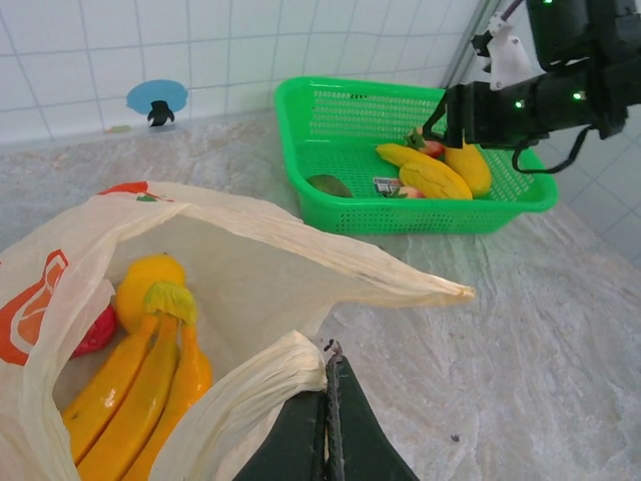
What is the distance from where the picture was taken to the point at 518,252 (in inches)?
22.77

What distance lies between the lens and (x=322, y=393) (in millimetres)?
74

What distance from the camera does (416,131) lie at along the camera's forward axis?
2.068 ft

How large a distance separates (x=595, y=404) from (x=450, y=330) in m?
0.181

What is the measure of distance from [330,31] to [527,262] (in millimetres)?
486

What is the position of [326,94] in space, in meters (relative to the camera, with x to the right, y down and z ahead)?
(0.010, -0.224, 0.595)

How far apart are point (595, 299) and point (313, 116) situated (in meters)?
0.489

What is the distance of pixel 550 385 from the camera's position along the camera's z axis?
44.8 centimetres

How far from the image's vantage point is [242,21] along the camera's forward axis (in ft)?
1.879

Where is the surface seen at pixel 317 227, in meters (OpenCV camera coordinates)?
(-0.002, -0.019, 0.503)

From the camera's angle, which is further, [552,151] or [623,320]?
[552,151]

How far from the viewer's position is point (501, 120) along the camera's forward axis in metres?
0.408

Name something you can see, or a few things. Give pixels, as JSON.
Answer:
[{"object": "orange round", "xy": [147, 283]}]

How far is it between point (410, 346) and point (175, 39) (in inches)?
20.22

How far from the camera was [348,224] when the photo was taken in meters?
0.485

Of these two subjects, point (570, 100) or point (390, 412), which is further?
point (390, 412)

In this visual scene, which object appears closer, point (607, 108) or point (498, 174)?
point (607, 108)

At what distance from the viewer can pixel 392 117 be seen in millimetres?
642
